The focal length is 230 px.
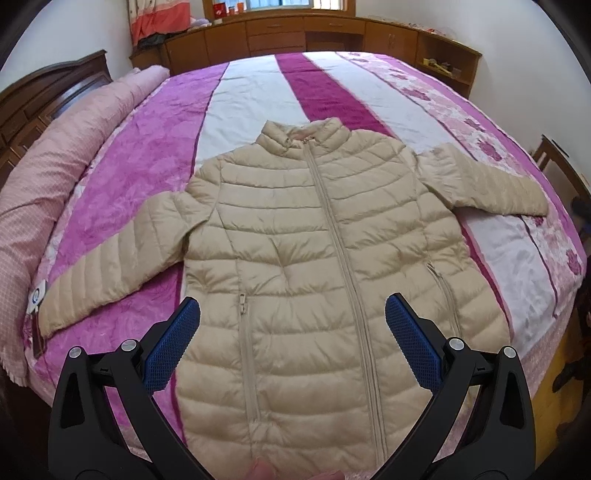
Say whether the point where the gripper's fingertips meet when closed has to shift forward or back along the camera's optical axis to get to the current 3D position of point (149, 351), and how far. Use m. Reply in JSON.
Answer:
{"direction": "back", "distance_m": 0.068}

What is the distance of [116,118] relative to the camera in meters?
0.634

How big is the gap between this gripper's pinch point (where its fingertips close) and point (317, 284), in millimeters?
137

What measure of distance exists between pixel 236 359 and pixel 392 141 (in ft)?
1.500

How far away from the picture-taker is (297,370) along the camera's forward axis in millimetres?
203

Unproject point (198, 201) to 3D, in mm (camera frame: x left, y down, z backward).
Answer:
(156, -59, -351)

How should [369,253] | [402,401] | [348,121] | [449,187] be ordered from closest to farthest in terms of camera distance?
[402,401], [369,253], [449,187], [348,121]

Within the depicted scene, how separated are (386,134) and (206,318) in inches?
20.55

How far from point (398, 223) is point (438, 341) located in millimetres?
261

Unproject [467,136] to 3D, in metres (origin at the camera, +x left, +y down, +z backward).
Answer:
(-0.521, -0.298, -0.471)

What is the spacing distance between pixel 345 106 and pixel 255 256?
50.5cm

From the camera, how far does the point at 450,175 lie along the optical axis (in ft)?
1.049

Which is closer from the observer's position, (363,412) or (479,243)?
(363,412)

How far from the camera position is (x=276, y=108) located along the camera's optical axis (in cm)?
55.6

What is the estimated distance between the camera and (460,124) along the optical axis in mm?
511

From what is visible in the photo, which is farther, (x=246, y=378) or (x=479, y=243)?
(x=479, y=243)

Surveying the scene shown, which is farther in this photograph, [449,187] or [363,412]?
[449,187]

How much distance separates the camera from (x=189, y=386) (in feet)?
0.625

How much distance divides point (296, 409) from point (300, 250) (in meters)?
0.195

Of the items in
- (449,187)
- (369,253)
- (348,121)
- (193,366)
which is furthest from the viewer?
(348,121)

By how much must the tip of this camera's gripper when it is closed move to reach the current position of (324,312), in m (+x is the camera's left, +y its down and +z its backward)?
(-0.036, 0.049, -0.108)

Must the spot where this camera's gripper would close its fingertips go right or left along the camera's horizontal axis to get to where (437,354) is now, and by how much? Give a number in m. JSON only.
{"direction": "right", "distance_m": 0.052}

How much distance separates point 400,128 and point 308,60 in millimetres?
839

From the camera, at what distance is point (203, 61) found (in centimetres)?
148.2

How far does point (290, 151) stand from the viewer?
40.4cm

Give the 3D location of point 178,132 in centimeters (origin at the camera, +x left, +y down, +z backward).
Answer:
(32.5, -29.6, -53.6)

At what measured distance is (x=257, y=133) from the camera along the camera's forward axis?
1.594 ft
